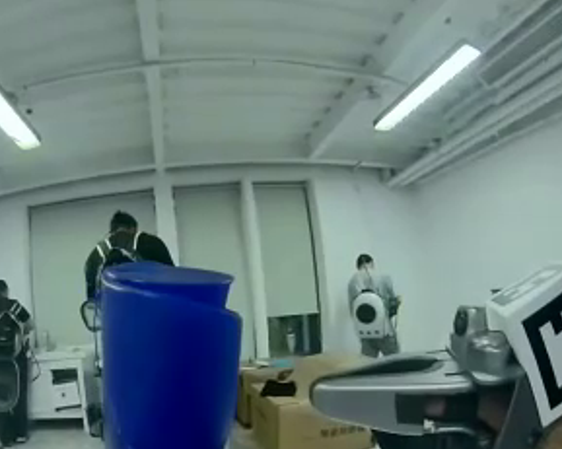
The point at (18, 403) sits 1.53 meters from the camera.
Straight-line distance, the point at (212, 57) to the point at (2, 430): 3.68 meters.
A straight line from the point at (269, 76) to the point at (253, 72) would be 0.16 meters long.
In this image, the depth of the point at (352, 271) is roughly 4.00 meters.
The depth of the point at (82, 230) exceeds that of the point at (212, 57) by 0.71 meters.
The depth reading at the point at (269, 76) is 2.70 meters.
